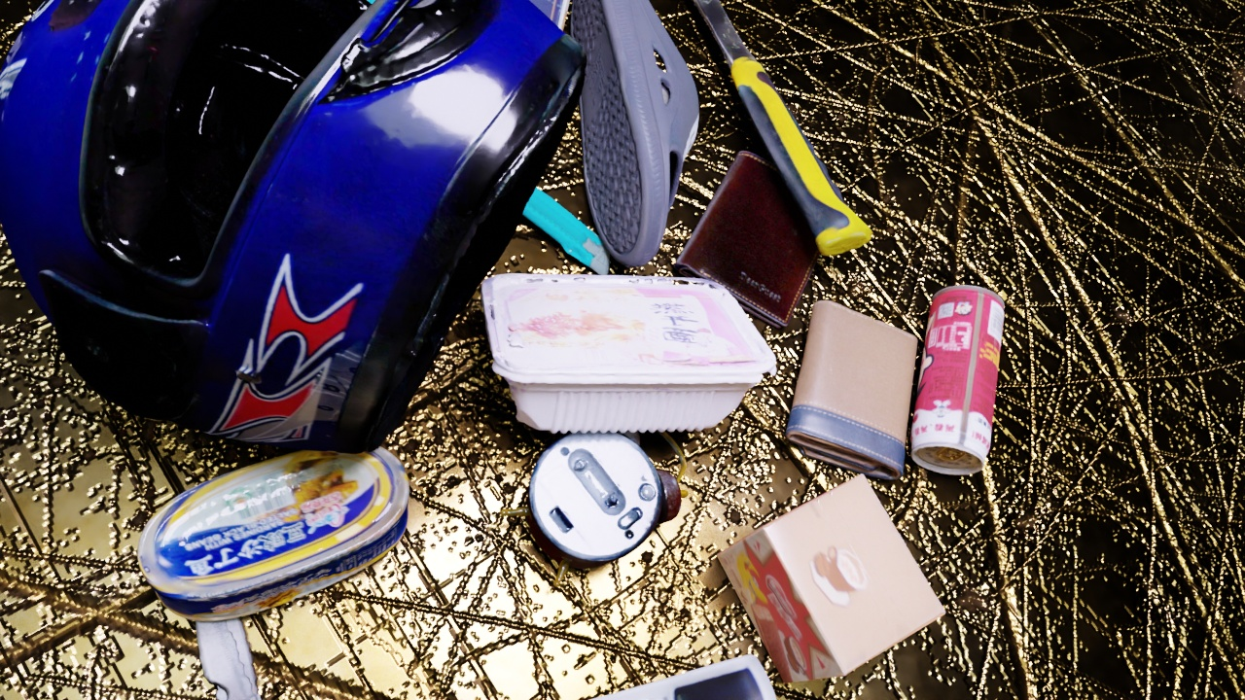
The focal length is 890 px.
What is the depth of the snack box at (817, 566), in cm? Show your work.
Opposite edges: (756, 628), (905, 542)
Actual span ≈ 10.6 cm
Apparent span = √((905 − 756)² + (628 − 542)²) = 172 px
Depth = focal length × actual span / apparent span = 890 × 10.6 / 172 = 54.8 cm
